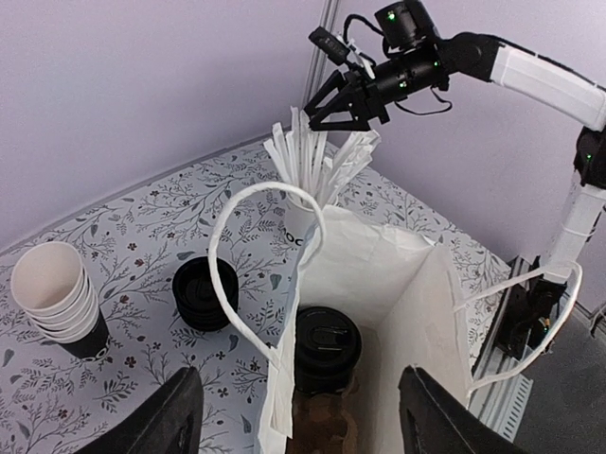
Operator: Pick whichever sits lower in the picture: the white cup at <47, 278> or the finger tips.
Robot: In the picture, the finger tips appear lower than the white cup at <47, 278>.
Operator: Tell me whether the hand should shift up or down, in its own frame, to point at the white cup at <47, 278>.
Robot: It's down in the gripper's frame.
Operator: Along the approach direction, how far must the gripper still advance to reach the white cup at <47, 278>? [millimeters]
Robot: Still 170 mm.
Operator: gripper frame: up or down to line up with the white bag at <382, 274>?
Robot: You'd move down.
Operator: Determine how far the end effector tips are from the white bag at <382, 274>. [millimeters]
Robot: roughly 235 mm
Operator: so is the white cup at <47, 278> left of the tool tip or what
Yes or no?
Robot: yes
